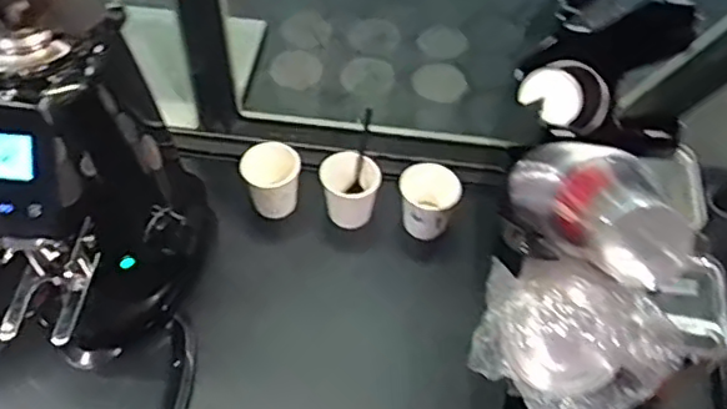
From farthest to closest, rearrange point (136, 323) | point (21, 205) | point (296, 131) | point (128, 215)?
point (296, 131) > point (136, 323) > point (128, 215) > point (21, 205)

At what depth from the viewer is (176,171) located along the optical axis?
0.86m

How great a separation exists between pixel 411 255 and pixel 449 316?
0.09 m

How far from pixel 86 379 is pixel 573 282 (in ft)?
1.75

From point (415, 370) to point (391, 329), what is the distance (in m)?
0.06

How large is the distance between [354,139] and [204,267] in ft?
0.84

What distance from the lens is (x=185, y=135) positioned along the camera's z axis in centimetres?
94.5

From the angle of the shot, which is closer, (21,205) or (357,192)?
(21,205)

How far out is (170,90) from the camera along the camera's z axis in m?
1.01

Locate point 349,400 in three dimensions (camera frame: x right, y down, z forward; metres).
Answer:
(-0.016, 0.219, 0.777)

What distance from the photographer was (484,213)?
90.8 cm

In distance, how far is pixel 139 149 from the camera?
28.63 inches

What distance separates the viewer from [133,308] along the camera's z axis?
0.81 m

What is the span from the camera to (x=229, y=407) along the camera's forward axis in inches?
29.95

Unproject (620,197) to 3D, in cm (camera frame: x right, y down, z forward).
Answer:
(18.4, -0.5, 50.1)

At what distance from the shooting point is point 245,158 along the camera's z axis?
2.771 ft

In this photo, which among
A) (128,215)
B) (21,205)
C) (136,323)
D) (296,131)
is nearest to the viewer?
(21,205)

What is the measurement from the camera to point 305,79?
0.95m

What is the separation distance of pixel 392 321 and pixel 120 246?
320 mm

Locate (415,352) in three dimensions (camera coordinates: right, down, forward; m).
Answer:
(0.060, 0.172, 0.812)

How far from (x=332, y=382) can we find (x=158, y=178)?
300mm
